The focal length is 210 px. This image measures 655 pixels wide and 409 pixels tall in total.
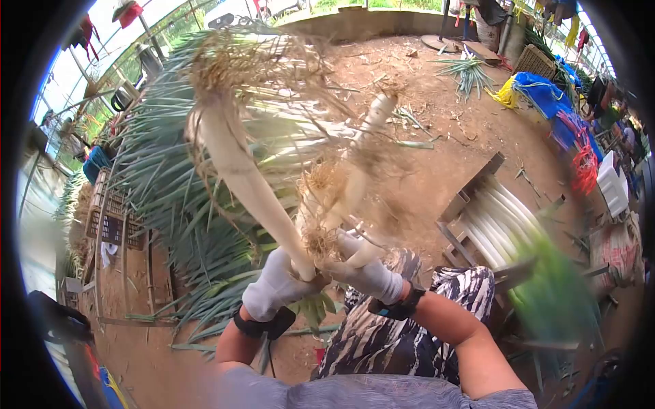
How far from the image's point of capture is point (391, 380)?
0.781ft

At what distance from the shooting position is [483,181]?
0.60 meters

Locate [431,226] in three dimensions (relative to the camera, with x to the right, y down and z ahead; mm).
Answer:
(394, 63, 822)

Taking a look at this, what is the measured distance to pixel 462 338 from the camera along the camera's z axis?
0.24m

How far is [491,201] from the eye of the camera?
1.901 ft

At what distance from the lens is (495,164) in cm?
54.2

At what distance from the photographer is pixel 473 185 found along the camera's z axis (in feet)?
2.01

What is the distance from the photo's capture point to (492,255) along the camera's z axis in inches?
21.59

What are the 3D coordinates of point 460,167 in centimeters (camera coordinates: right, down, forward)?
(61.3, -21.6, 90.0)

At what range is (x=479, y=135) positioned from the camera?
973 millimetres

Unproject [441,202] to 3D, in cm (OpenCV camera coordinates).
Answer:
(46.6, -4.0, 86.0)

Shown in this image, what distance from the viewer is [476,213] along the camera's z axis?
604 millimetres

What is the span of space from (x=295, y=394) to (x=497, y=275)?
2.212 feet
